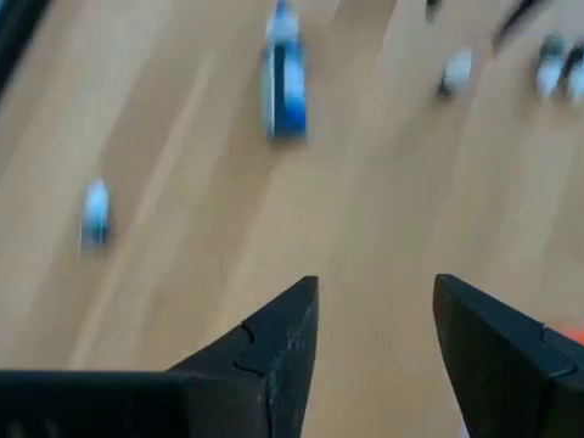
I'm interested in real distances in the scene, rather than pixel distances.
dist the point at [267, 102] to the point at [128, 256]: 6.5 in.
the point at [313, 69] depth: 13.5 in.
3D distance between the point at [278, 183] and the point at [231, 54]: 4.8 in.
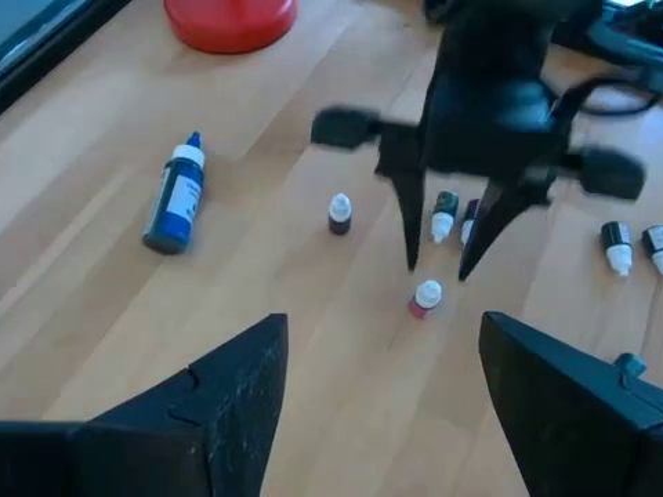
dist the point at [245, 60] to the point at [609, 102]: 15.4 in.
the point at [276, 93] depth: 18.3 in.
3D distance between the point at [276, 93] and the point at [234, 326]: 9.8 in.
